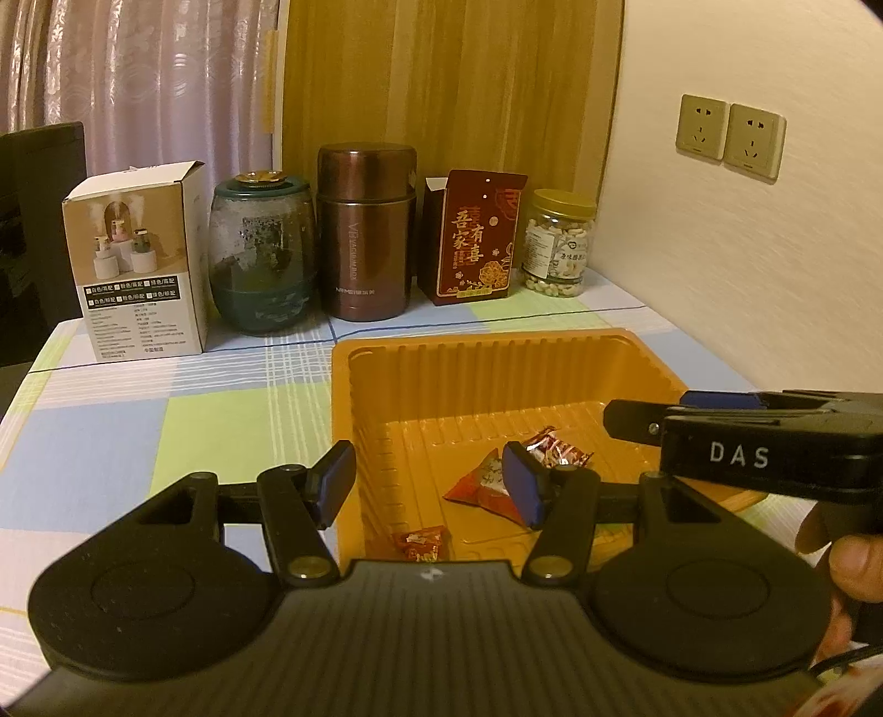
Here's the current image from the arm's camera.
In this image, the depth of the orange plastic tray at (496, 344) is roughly 32.7 centimetres.
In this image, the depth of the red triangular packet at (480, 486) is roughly 24.9 centimetres.
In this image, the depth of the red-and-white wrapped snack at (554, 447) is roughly 29.3 centimetres.
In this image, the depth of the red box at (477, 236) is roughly 47.4 centimetres.
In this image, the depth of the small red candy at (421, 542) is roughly 22.0 centimetres.
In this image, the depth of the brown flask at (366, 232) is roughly 41.8 centimetres.
